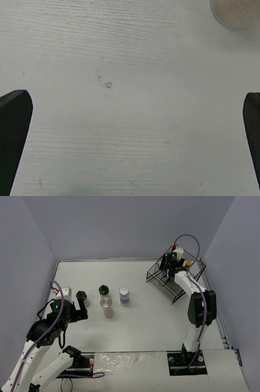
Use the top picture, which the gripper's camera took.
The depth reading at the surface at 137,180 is 37.8 cm.
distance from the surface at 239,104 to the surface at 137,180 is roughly 13.3 cm
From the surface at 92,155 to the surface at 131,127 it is 4.8 cm.
